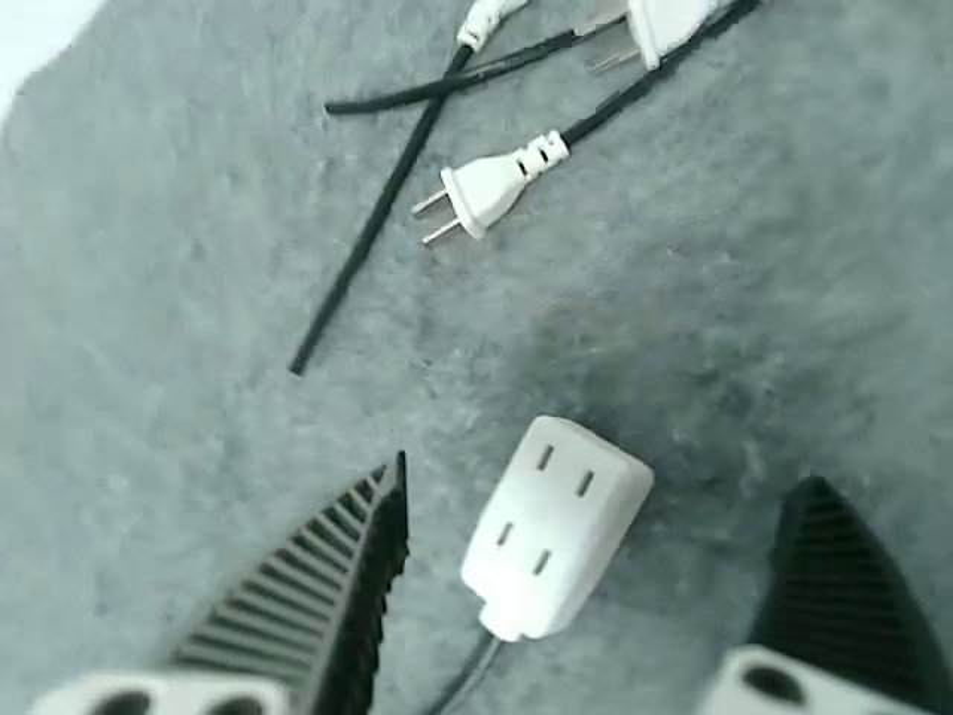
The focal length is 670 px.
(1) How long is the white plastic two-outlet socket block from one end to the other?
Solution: Estimated 5.6 centimeters.
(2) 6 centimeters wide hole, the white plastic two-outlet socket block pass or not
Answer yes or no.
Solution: Yes
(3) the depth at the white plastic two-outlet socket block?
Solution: Depth: 16.4 centimeters.
